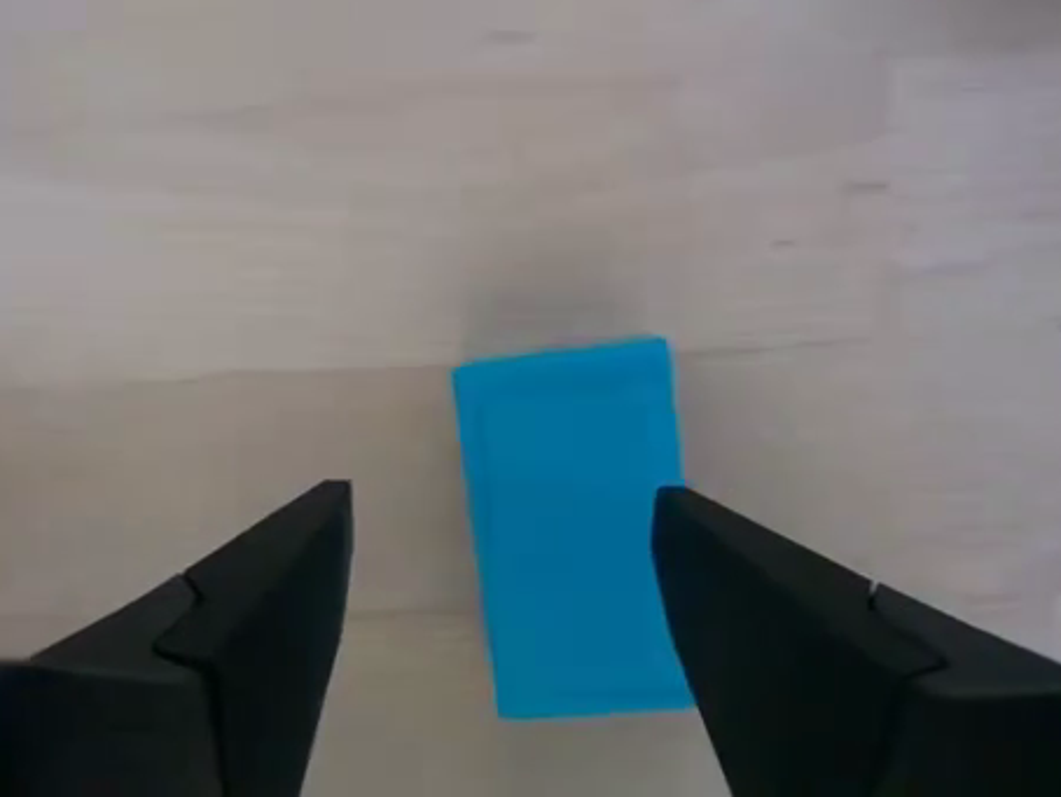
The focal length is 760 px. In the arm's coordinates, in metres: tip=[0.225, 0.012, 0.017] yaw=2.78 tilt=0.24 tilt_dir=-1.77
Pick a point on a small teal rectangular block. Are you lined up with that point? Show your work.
Small teal rectangular block: pixel (566, 524)
Where the gripper would land: (495, 490)
Gap right in the picture ≈ 0.012 m
Gap up in the picture ≈ -0.005 m
Picture right, in the arm's axes = (cos(yaw), sin(yaw)) = (cos(2.78), sin(2.78)) = (-0.935, 0.354)
Picture up, in the arm's axes = (-sin(yaw), cos(yaw)) = (-0.354, -0.935)
Move = gap right × picture right + gap up × picture up = 0.012 × (-0.935, 0.354) + (-0.005) × (-0.354, -0.935) = (-0.009, 0.009) m
Goal = tip + move = (0.225, 0.012) + (-0.009, 0.009) = (0.216, 0.021) m
Distance to move = √((-0.009)² + 0.009²) = 0.013 m
Lined up (within 0.02 m)? 0.013 < 0.02, so yes
